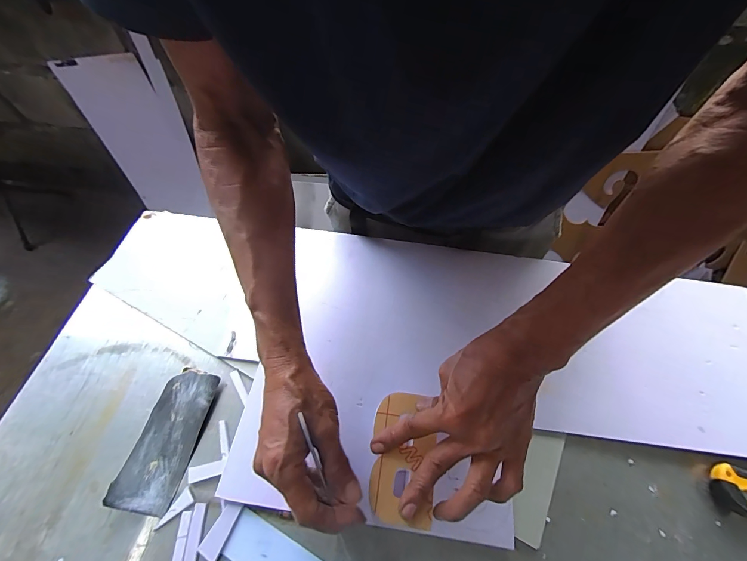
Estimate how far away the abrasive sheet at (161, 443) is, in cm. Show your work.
Opposite edges: (201, 373), (131, 512)
Real size ≈ 16.5 cm
Size in pixels = √((201 - 131)² + (512 - 373)²) = 156 px
Focal length ≈ 350 px
Depth = focal length · real size / size in pixels = 350 · 16.5 / 156 = 37.0 cm
